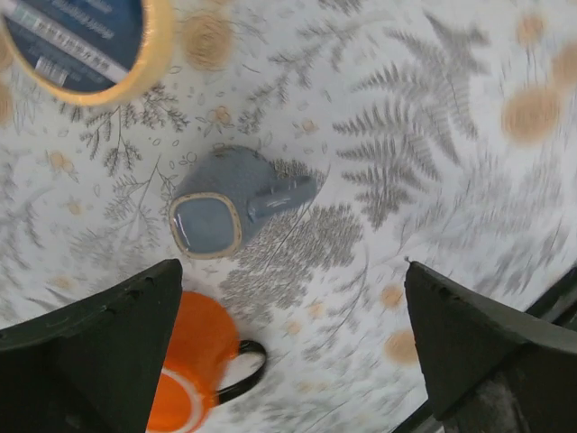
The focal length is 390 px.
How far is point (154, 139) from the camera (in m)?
0.303
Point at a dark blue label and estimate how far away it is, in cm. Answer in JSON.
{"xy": [78, 36], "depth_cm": 24.5}
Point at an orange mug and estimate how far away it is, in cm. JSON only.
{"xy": [206, 345], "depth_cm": 30.6}
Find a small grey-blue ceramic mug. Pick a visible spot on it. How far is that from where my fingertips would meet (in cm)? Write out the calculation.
Where the fingertips would meet: at (290, 269), depth ≈ 14.9 cm
Small grey-blue ceramic mug: at (232, 193), depth ≈ 22.8 cm
Ahead = object depth - fingertip depth = 22.8 - 14.9 = 7.9 cm
Right of the fingertips ≈ -3.6 cm
Down from the fingertips ≈ -3.5 cm
Total distance = √(ahead² + right² + down²) = √(7.9² + (-3.6)² + (-3.5)²) = 9.4 cm
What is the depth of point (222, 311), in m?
0.348
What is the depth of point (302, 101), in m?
0.284
